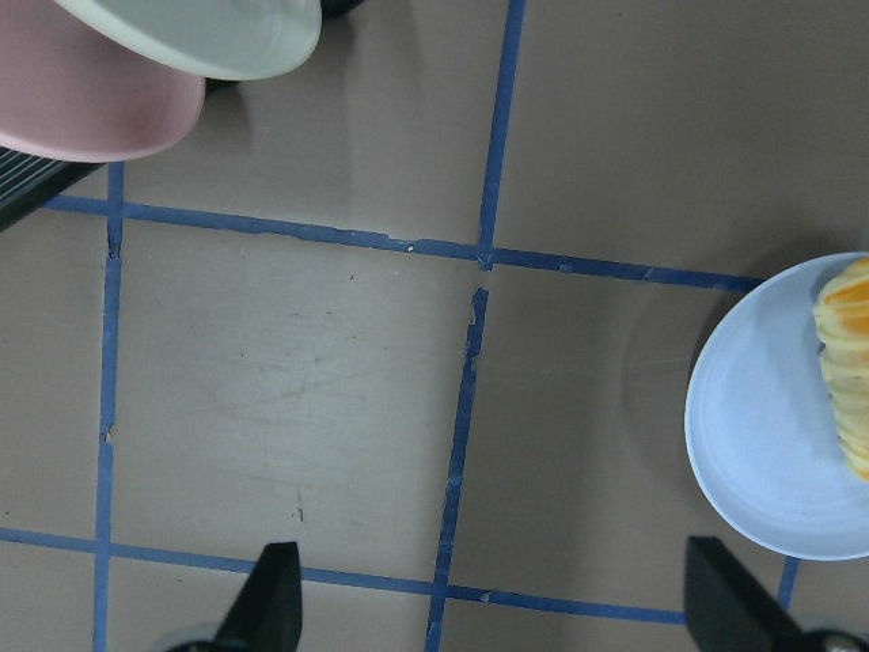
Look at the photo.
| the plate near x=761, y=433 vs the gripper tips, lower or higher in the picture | higher |
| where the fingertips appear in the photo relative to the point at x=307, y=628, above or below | above |
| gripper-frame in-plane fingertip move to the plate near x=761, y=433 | right 20.3 centimetres, down 4.0 centimetres |
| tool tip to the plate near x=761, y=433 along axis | 25.5 centimetres |
